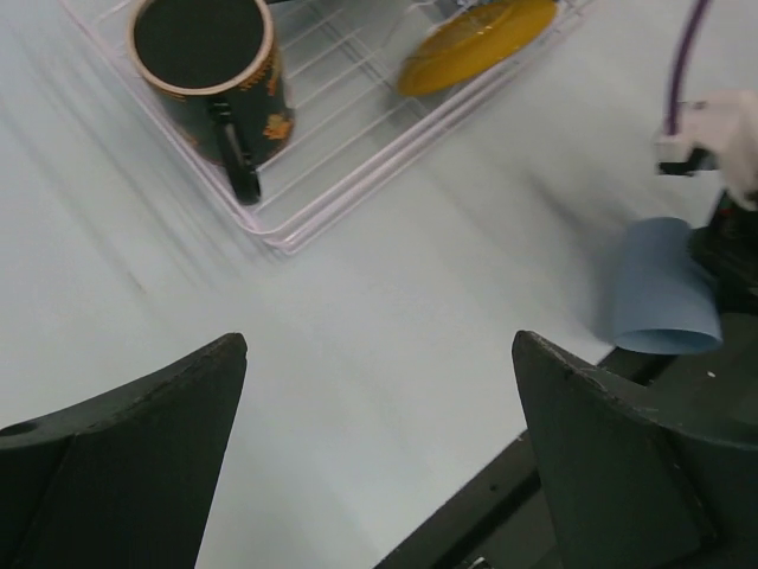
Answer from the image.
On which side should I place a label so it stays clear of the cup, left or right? left
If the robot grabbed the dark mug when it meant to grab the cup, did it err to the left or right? left
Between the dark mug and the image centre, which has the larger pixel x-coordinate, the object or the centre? the centre
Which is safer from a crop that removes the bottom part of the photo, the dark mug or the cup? the dark mug
